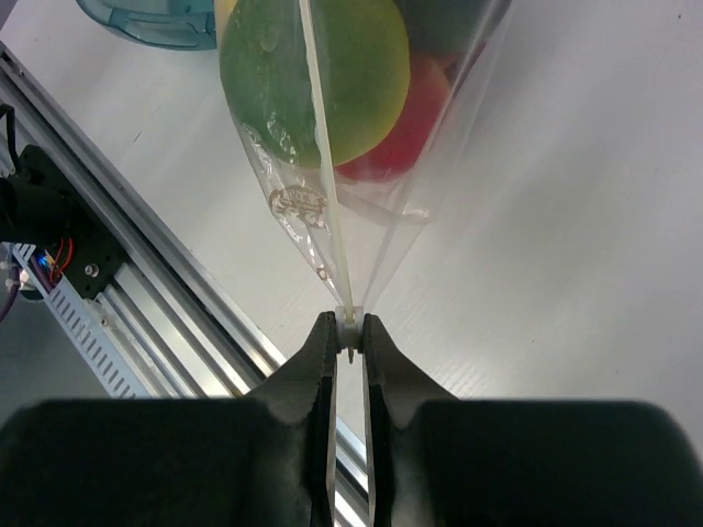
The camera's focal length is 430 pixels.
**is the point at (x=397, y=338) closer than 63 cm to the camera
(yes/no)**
yes

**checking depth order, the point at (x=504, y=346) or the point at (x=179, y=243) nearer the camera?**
the point at (x=504, y=346)

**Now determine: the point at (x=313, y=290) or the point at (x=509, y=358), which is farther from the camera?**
the point at (x=313, y=290)

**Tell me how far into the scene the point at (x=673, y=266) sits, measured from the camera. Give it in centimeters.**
27.3 cm

